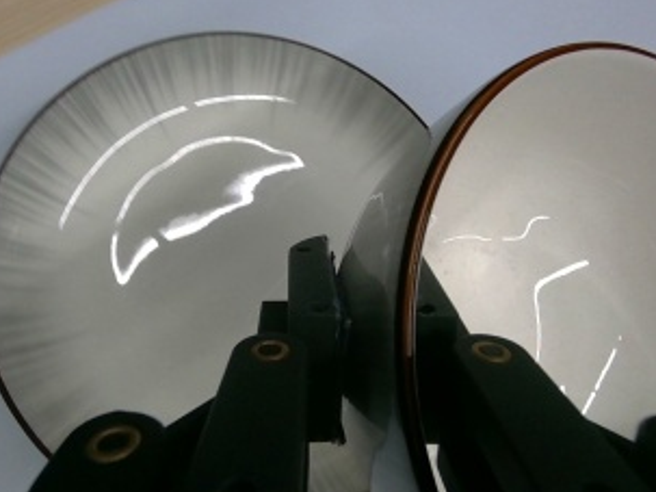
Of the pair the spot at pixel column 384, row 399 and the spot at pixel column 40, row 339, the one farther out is the spot at pixel column 40, row 339.
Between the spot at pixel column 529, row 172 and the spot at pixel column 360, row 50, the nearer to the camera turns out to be the spot at pixel column 529, row 172.
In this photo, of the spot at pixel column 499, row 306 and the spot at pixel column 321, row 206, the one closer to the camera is the spot at pixel column 499, row 306.
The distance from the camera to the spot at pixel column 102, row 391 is 16.2 centimetres.
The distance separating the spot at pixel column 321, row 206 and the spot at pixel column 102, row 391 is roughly 11.3 centimetres.
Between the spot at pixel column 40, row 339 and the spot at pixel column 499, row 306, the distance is 14.7 centimetres.
